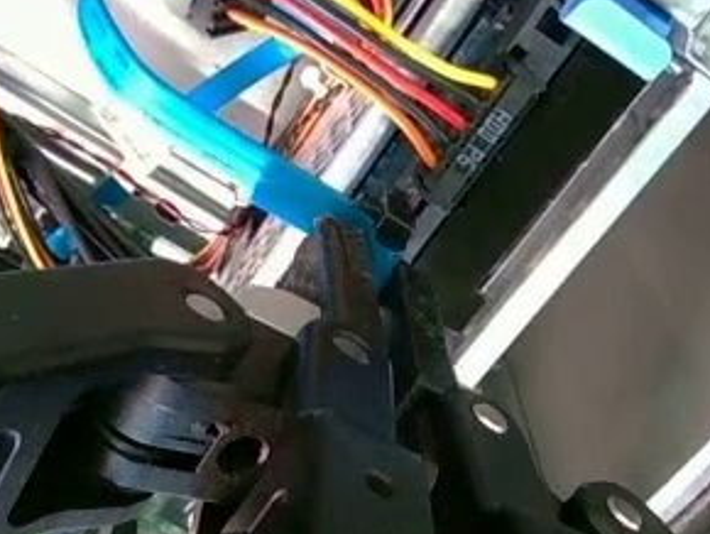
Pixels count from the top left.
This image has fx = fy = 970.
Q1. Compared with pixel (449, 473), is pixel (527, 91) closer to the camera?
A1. No

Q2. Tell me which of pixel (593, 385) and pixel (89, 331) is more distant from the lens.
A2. Pixel (593, 385)

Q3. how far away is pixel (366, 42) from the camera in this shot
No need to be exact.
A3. 15 cm

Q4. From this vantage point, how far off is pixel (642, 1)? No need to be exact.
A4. 15 cm

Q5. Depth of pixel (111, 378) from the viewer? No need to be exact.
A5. 10 cm

